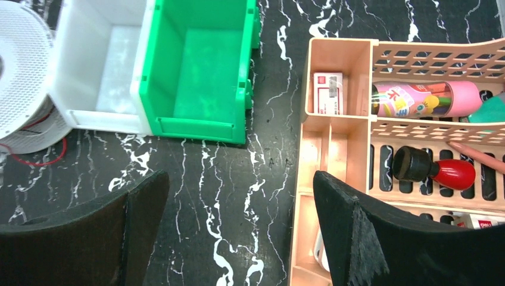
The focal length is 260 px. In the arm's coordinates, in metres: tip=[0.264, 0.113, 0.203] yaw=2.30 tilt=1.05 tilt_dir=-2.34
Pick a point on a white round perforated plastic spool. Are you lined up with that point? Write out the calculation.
White round perforated plastic spool: pixel (25, 31)
Going straight down, the gripper lands at: (263, 183)
Error right in the picture ≈ -0.299 m
Error up in the picture ≈ 0.195 m
Picture right, in the arm's axes = (cos(yaw), sin(yaw)) = (cos(2.30), sin(2.30)) = (-0.666, 0.746)
Picture up, in the arm's axes = (-sin(yaw), cos(yaw)) = (-0.746, -0.666)
Move = error right × picture right + error up × picture up = -0.299 × (-0.666, 0.746) + 0.195 × (-0.746, -0.666) = (0.054, -0.353) m
New position = tip + move = (0.264, 0.113) + (0.054, -0.353) = (0.318, -0.240) m
Length of the move = √(0.054² + (-0.353)²) = 0.357 m
Lined up (within 0.02 m)? 0.357 ≥ 0.02, so no
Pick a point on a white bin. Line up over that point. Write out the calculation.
White bin: pixel (104, 27)
Going straight down, the gripper lands at: (263, 183)
Error right in the picture ≈ -0.231 m
Error up in the picture ≈ 0.231 m
Picture right, in the arm's axes = (cos(yaw), sin(yaw)) = (cos(2.30), sin(2.30)) = (-0.666, 0.746)
Picture up, in the arm's axes = (-sin(yaw), cos(yaw)) = (-0.746, -0.666)
Move = error right × picture right + error up × picture up = -0.231 × (-0.666, 0.746) + 0.231 × (-0.746, -0.666) = (-0.018, -0.326) m
New position = tip + move = (0.264, 0.113) + (-0.018, -0.326) = (0.246, -0.213) m
Length of the move = √((-0.018)² + (-0.326)²) = 0.326 m
Lined up to begin with (within 0.02 m)? 0.326 ≥ 0.02, so no
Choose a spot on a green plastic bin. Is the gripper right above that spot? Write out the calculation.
Green plastic bin: pixel (195, 92)
Going straight down, the gripper lands at: (263, 183)
Error right in the picture ≈ -0.093 m
Error up in the picture ≈ 0.129 m
Picture right, in the arm's axes = (cos(yaw), sin(yaw)) = (cos(2.30), sin(2.30)) = (-0.666, 0.746)
Picture up, in the arm's axes = (-sin(yaw), cos(yaw)) = (-0.746, -0.666)
Move = error right × picture right + error up × picture up = -0.093 × (-0.666, 0.746) + 0.129 × (-0.746, -0.666) = (-0.034, -0.155) m
New position = tip + move = (0.264, 0.113) + (-0.034, -0.155) = (0.230, -0.042) m
Length of the move = √((-0.034)² + (-0.155)²) = 0.159 m
Lined up (within 0.02 m)? 0.159 ≥ 0.02, so no
